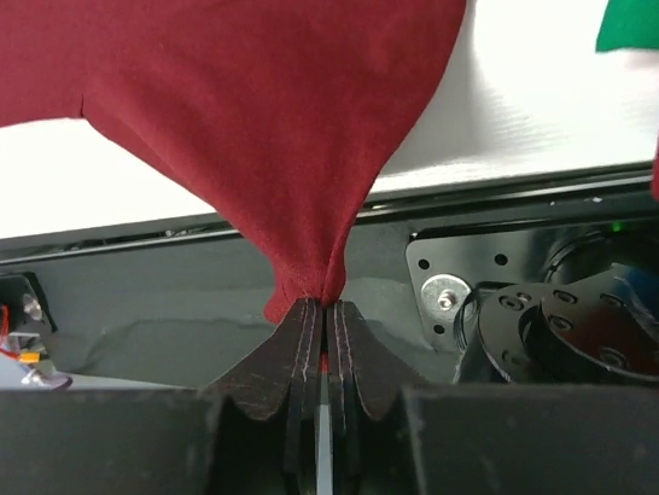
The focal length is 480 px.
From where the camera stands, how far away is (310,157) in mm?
213

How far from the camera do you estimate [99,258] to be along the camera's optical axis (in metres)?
0.402

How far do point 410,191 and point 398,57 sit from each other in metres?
0.068

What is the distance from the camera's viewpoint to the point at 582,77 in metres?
0.192

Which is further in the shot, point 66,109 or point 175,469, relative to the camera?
point 66,109

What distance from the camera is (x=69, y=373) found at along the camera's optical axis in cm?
51.2

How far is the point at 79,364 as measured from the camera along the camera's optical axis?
49.8 cm

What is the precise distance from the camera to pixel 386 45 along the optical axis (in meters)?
0.207

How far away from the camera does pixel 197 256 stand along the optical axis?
13.45 inches

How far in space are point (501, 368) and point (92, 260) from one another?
385 mm

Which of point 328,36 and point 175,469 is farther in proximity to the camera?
point 328,36

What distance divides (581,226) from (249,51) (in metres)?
0.175

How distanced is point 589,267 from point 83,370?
0.491m

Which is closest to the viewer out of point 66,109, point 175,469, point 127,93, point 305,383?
point 175,469

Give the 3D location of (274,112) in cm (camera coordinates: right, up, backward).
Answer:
(-2.7, 6.5, -23.1)

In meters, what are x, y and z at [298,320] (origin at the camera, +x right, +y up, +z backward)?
(-0.008, -0.018, -0.119)

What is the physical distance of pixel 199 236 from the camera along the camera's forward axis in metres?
0.331

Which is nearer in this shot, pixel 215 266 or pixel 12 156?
pixel 215 266

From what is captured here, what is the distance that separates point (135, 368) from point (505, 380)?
0.409 metres

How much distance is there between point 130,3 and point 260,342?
0.753 ft

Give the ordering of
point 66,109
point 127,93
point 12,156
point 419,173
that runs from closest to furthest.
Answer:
point 419,173, point 127,93, point 66,109, point 12,156

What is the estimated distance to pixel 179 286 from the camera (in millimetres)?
365

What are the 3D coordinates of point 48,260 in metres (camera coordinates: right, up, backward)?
(-0.265, -0.012, -0.443)
